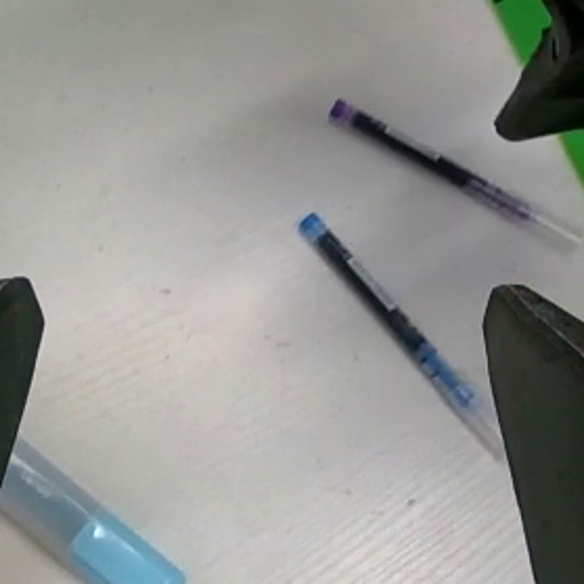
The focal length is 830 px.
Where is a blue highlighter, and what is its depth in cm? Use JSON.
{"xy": [84, 536], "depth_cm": 30.6}
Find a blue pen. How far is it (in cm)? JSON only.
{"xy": [398, 327], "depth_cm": 37.3}
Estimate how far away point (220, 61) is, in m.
0.41
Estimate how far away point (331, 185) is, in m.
0.40
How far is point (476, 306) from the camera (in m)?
0.39
